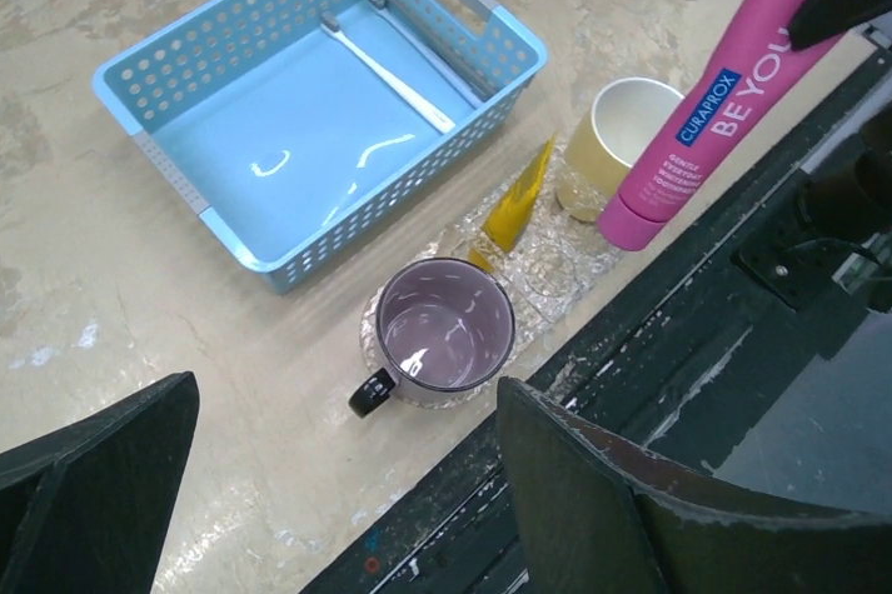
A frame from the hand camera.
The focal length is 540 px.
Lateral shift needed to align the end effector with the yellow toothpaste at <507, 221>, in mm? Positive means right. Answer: 95
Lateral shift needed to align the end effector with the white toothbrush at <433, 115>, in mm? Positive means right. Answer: 63
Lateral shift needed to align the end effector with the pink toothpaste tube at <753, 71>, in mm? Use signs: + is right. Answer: 151
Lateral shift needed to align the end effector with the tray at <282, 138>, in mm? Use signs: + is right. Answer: -73
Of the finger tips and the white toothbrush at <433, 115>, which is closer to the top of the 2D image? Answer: the white toothbrush at <433, 115>
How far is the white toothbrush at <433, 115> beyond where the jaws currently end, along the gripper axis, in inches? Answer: 14.5
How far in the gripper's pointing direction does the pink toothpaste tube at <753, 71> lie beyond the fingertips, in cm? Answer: 11.7
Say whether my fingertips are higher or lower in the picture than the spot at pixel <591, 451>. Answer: higher
